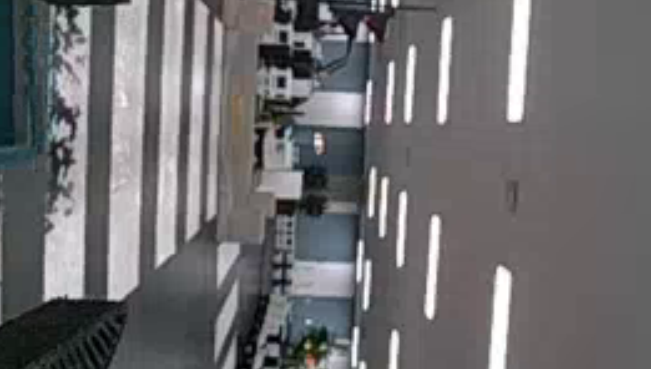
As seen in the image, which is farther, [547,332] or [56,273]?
[547,332]

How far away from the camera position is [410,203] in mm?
8346

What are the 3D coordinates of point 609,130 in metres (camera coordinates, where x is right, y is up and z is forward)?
(1.499, 0.286, 2.827)

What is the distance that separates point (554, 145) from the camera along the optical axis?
11.374 feet

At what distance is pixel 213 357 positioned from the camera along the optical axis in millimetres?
6819

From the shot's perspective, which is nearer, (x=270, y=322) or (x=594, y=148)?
(x=594, y=148)

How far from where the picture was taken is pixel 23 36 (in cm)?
45.1

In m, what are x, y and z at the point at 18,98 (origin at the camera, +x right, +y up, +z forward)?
(-0.262, 0.074, 0.457)

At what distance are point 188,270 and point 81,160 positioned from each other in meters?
2.638

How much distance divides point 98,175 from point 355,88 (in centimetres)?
1199.5

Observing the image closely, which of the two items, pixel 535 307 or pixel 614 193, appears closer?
pixel 614 193

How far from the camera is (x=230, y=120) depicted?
268.24 inches

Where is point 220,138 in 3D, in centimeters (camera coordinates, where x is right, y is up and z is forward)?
(-125.5, 56.2, 646.8)

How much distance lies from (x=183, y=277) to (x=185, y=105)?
1.575 meters

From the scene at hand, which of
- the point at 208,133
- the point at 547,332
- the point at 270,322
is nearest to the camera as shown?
the point at 547,332

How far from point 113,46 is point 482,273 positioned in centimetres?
354.2

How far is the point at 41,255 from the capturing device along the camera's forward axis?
232.2 centimetres

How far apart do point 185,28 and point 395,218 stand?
19.639 ft

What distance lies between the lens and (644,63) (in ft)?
8.297

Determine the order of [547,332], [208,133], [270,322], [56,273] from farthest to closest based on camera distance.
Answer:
1. [270,322]
2. [208,133]
3. [547,332]
4. [56,273]

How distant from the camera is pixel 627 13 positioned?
105.42 inches

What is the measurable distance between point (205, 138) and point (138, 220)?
6.980 feet

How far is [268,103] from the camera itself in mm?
9912
